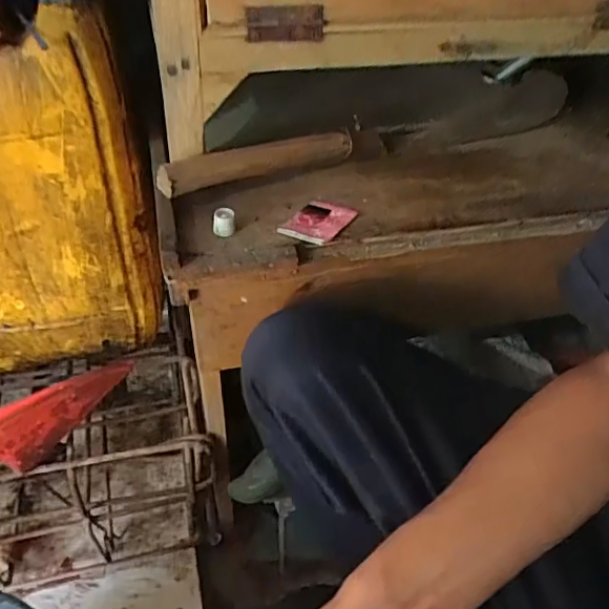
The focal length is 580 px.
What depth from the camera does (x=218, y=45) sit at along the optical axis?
0.448 meters

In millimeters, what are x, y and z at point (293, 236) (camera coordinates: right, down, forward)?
(-9, -53, 461)

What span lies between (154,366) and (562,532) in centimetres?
69.3

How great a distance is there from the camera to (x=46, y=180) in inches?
19.82

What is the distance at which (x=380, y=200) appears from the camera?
1.714 ft

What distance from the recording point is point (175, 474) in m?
0.810

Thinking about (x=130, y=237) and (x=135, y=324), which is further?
(x=135, y=324)

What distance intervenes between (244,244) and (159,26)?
0.588 feet

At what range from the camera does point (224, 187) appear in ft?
1.617

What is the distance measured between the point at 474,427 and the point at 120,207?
1.252 ft

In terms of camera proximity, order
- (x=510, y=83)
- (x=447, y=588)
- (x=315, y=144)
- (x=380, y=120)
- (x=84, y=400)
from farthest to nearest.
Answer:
(x=510, y=83)
(x=380, y=120)
(x=84, y=400)
(x=315, y=144)
(x=447, y=588)

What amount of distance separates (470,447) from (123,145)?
0.402m

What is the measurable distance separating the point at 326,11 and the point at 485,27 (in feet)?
0.491

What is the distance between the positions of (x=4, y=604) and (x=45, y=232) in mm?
308

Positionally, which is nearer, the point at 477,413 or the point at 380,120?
the point at 477,413

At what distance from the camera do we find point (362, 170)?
1.816 ft

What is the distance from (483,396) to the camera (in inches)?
18.77

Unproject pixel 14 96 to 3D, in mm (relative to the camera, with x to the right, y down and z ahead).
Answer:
(-226, -163, 455)

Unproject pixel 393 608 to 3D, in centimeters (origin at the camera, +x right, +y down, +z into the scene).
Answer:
(4.8, 16.3, 31.3)

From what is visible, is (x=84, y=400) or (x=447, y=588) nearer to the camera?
(x=447, y=588)

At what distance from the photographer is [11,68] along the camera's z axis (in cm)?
44.8

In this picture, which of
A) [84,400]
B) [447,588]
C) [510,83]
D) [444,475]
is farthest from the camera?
[510,83]

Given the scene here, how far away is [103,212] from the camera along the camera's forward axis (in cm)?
54.7
